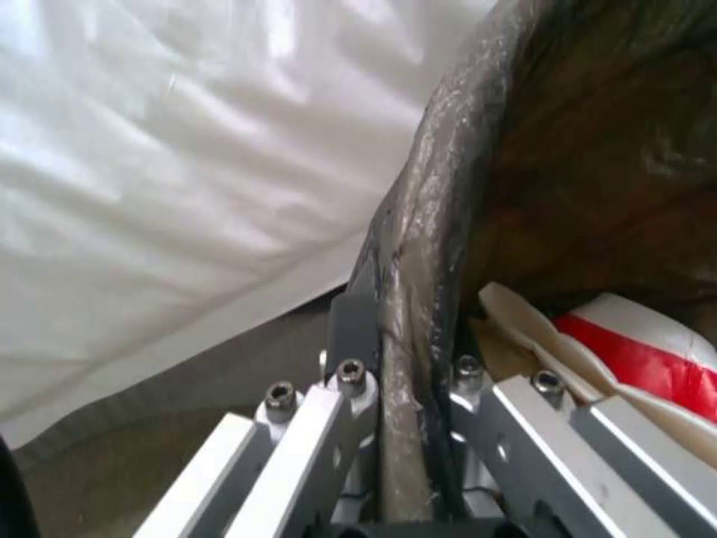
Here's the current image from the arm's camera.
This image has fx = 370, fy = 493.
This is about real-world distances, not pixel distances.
Let me check the distance from the point at <132, 368> to the point at <166, 79>.
Answer:
approximately 21.6 cm
Quick one: depth of the point at <84, 308>?
Answer:
approximately 30.4 cm
The point at <166, 424> — depth?
Answer:
approximately 60.8 cm
Ranking the point at <166, 79> and the point at <132, 368> by distance from the camera, which comes out farther?
Answer:
the point at <132, 368>
I want to know how far the point at <134, 370> is from the camera.
Answer:
approximately 35.7 cm
From this vantage point, how far off is the point at <42, 351>?
Answer:
approximately 31.1 cm
What's the distance from my viewpoint to the point at <26, 395>?
Answer:
approximately 33.0 cm
